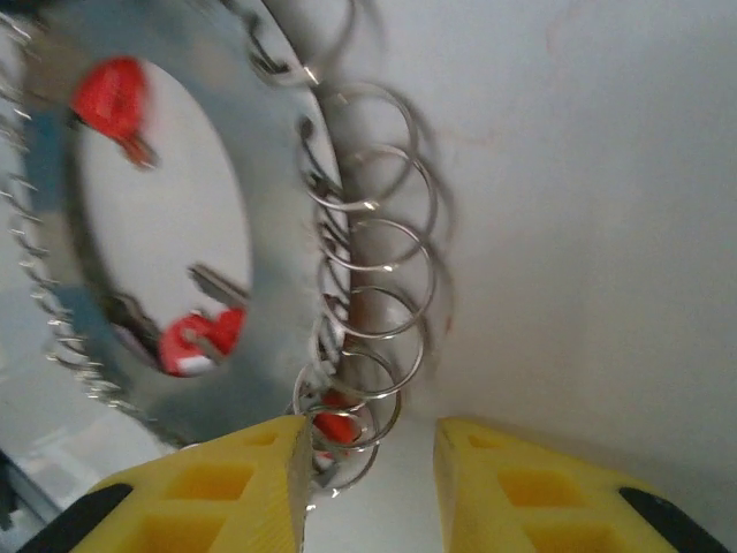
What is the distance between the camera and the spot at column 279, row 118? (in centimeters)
9.3 centimeters.
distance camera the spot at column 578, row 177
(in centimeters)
6.7 centimeters.
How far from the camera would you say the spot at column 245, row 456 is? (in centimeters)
7.2 centimeters.
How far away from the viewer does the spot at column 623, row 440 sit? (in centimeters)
7.3 centimeters.
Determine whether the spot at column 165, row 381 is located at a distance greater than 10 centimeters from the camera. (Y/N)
Y.
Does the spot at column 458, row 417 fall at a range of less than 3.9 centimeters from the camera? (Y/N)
N.
